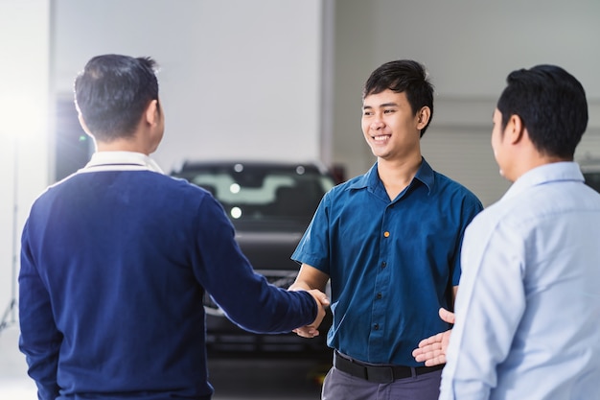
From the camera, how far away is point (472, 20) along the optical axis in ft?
38.7

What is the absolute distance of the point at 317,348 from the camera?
4.86 meters

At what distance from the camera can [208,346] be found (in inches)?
190

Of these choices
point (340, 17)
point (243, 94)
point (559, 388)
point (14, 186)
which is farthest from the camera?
point (340, 17)

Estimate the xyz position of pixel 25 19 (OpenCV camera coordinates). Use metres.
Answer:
(-2.31, -1.52, 7.06)

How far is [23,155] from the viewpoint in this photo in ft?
22.8

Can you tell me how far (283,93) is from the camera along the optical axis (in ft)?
30.5

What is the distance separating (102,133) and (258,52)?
764 centimetres

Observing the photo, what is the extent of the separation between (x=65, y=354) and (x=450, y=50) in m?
10.6

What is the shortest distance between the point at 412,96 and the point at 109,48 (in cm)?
773

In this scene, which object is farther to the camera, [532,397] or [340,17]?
[340,17]

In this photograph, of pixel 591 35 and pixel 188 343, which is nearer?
pixel 188 343

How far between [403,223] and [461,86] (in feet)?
32.1

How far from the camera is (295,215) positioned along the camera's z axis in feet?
18.4

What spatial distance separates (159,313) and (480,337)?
63 cm

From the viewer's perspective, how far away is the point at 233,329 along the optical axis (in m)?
4.79

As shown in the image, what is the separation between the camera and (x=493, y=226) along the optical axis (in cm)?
155

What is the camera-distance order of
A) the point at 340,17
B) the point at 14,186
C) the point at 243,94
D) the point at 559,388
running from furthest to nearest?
1. the point at 340,17
2. the point at 243,94
3. the point at 14,186
4. the point at 559,388

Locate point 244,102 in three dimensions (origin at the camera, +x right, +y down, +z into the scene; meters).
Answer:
(-0.61, -1.09, 9.34)

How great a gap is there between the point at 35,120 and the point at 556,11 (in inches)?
315

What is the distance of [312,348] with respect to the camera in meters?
4.86

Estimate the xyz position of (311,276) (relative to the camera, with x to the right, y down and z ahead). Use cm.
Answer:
(3, 22, 239)

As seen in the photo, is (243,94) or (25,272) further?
(243,94)
